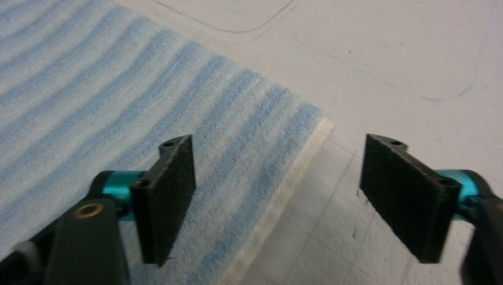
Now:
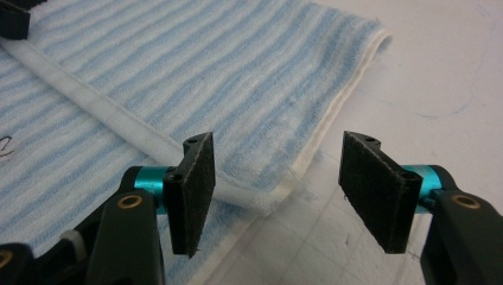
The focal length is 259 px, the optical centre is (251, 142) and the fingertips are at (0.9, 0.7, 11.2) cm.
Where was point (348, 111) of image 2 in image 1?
[351, 92]
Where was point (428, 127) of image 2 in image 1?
[433, 111]
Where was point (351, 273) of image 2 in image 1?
[360, 269]
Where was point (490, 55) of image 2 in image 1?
[492, 34]
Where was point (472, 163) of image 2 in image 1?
[477, 148]
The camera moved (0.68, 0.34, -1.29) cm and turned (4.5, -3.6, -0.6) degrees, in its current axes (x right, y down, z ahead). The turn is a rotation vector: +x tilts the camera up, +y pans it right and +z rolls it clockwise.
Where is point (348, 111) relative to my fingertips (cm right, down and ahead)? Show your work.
Same point in image 1: (351, 92)
Lens distortion: small
Without the rotation = (351, 92) rotated by (-4.5, 3.6, 0.6) degrees = (369, 113)
Shift in x = 369 - 348 = 21 px
Pixels from centre = 369 - 251 = 118 px
Depth = (focal length * move right - pixels from centre * move ahead) / shift = (259 * 0.68 - 118 * (-1.29)) / 21 = (176.12 - (-152.22)) / 21 = 328.34 / 21 = 15.6 cm
Right of the camera = (x - centre x) * depth / focal length = (348 - 251) * 15.6 / 259 = 5.8 cm
Down from the camera = (y - centre y) * depth / focal length = (111 - 142) * 15.6 / 259 = -1.9 cm
Offset = (right, down, depth) - fingertips = (5.8, -1.9, 15.6) - (0.9, 0.7, 11.2) = (4.9, -2.6, 4.4) cm
Between the fingers? no
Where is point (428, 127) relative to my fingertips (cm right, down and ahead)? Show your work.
Same point in image 1: (433, 111)
Lens distortion: small
Without the rotation = (433, 111) rotated by (-4.5, 3.6, 0.6) degrees = (457, 133)
Shift in x = 457 - 428 = 29 px
Pixels from centre = 457 - 251 = 206 px
Depth = (focal length * move right - pixels from centre * move ahead) / shift = (259 * 0.68 - 206 * (-1.29)) / 29 = (176.12 - (-265.74)) / 29 = 441.86 / 29 = 15.2 cm
Right of the camera = (x - centre x) * depth / focal length = (428 - 251) * 15.2 / 259 = 10.4 cm
Down from the camera = (y - centre y) * depth / focal length = (127 - 142) * 15.2 / 259 = -0.9 cm
Offset = (right, down, depth) - fingertips = (10.4, -0.9, 15.2) - (0.9, 0.7, 11.2) = (9.5, -1.6, 4.0) cm
Between the fingers? no
